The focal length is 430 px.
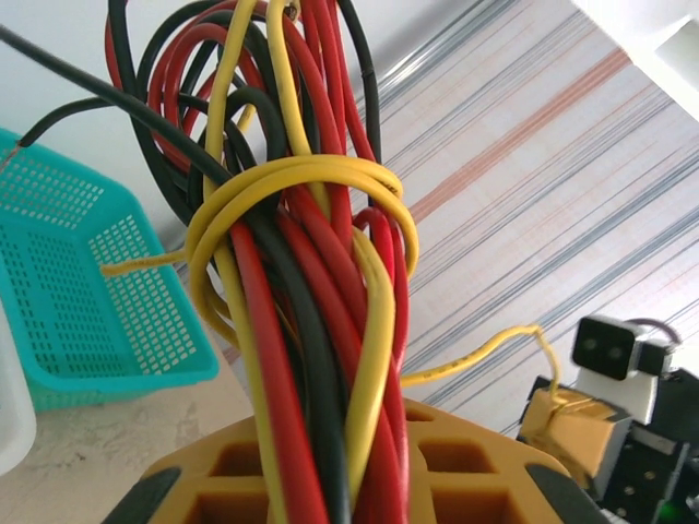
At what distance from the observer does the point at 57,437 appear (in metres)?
0.432

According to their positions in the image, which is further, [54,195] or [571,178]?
[571,178]

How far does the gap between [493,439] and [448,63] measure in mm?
904

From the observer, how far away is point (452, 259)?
799mm

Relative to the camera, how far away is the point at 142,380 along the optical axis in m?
0.431

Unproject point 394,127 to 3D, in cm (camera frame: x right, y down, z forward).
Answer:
(10.0, -26.7, 86.1)

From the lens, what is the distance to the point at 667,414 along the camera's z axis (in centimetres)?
33.9

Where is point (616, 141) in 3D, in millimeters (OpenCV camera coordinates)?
(486, -211, 755)

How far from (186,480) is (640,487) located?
33.4cm

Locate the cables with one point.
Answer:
(317, 328)

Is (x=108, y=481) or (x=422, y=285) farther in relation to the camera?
(x=422, y=285)

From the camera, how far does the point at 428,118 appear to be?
84.6cm

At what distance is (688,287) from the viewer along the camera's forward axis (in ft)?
2.286

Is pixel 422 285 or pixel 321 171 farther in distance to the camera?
pixel 422 285

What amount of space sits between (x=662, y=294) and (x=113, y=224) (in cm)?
90.2

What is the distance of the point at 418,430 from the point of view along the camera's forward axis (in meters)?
0.074

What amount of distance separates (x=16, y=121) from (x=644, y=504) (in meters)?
0.750

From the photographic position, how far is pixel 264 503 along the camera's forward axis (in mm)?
59
